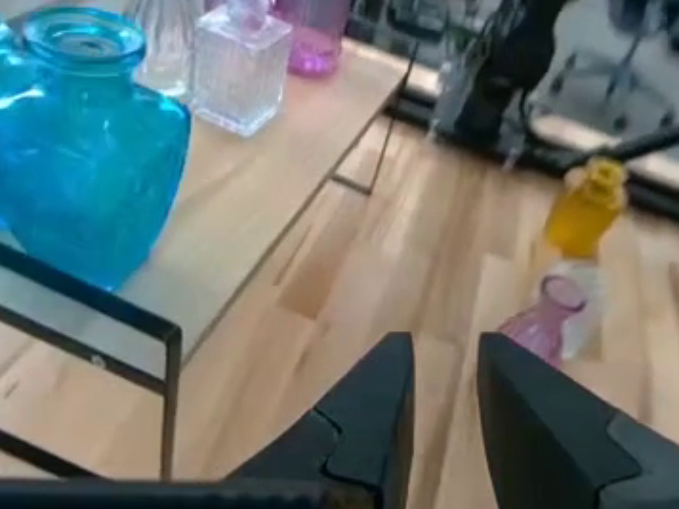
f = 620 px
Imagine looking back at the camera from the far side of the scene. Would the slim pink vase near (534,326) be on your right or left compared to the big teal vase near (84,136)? left
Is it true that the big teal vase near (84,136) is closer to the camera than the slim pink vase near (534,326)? yes
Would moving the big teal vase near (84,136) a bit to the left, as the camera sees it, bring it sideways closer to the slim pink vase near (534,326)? no
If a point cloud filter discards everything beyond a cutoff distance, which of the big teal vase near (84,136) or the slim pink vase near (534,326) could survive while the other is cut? the big teal vase
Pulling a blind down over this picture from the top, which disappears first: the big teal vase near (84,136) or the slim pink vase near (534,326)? the big teal vase
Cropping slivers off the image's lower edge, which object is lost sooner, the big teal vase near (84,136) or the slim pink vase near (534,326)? the slim pink vase
